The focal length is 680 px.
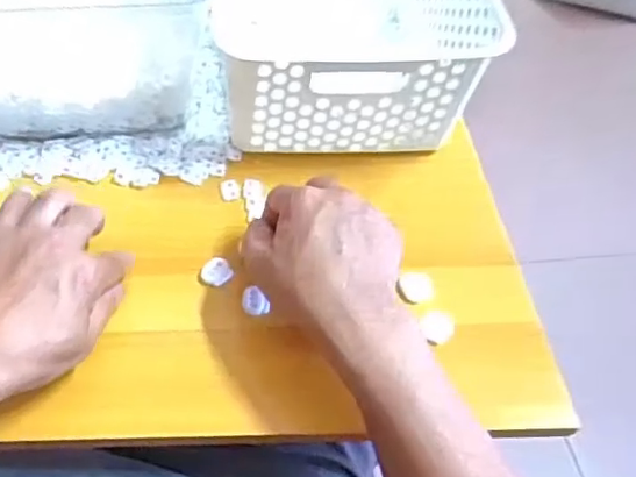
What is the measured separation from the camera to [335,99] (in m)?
0.510

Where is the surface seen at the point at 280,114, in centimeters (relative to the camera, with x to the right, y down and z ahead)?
(-3.1, -9.3, 51.7)

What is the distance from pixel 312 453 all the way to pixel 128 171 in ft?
0.835

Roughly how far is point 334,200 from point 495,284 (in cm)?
15.7

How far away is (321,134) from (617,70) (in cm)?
147.7

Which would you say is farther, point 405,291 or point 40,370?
point 405,291

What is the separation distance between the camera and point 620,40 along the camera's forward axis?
5.744ft

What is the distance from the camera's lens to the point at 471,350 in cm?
52.1

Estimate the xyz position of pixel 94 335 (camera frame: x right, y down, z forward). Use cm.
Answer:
(-14.1, 6.1, 40.9)

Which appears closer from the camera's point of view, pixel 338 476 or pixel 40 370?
pixel 40 370

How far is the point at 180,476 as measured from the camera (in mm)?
456

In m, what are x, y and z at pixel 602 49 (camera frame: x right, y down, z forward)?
(0.648, -0.448, 1.788)

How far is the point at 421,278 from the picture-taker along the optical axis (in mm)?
498

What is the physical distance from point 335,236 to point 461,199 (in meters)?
0.194

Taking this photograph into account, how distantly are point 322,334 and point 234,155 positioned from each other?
215mm

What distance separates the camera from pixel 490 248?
570 millimetres

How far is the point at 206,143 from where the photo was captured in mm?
558

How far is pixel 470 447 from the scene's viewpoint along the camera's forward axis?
0.368m

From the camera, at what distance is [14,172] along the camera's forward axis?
1.692 ft

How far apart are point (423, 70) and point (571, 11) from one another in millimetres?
1415
